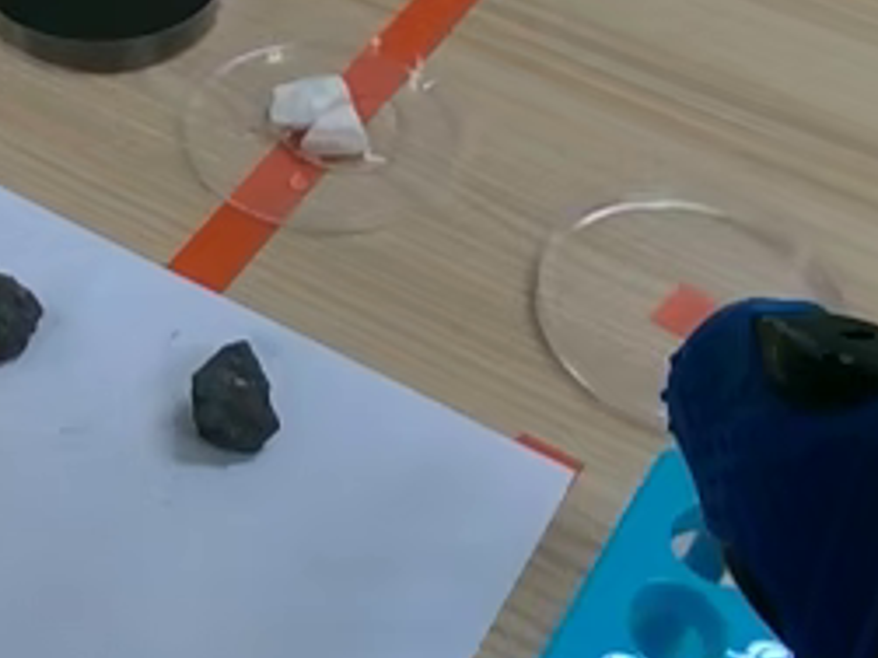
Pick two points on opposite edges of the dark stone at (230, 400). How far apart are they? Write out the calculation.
Actual size ≈ 2.8 cm
Endpoints: (217, 351), (245, 452)
Apparent size = √((245 - 217)² + (452 - 351)²) = 105 px
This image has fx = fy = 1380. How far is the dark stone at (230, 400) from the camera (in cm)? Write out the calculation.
Depth = focal length × actual size / apparent size = 1380 × 2.8 / 105 = 36.8 cm
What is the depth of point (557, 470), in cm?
37.4
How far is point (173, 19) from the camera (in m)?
0.489
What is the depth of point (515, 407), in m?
0.388
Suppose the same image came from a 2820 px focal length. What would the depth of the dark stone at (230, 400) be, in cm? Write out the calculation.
Depth = focal length × actual size / apparent size = 2820 × 2.8 / 105 = 75.2 cm
